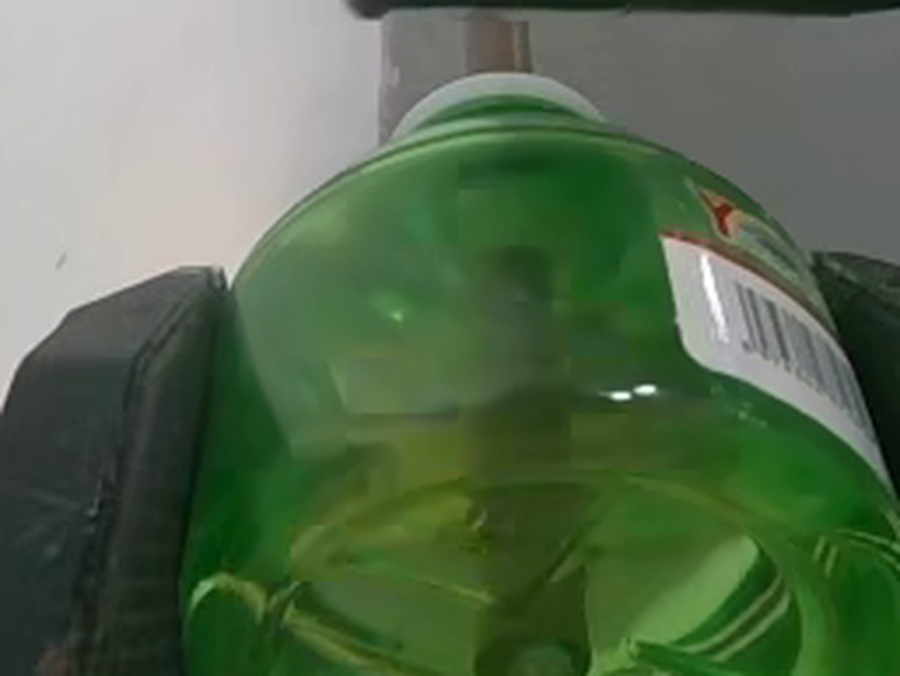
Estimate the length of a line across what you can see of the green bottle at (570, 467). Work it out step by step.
Physical size ≈ 3.9 cm
Endpoints: (197, 467), (887, 467)
Size in the image = 887 - 197 = 690 px
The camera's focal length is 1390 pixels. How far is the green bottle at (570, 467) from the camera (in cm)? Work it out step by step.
Depth = focal length × physical size / size in the image = 1390 × 3.9 / 690 = 7.9 cm
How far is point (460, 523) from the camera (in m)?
0.075
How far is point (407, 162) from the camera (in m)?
0.089
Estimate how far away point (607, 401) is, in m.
0.072
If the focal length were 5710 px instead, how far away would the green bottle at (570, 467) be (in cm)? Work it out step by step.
Depth = focal length × physical size / size in the image = 5710 × 3.9 / 690 = 32.3 cm
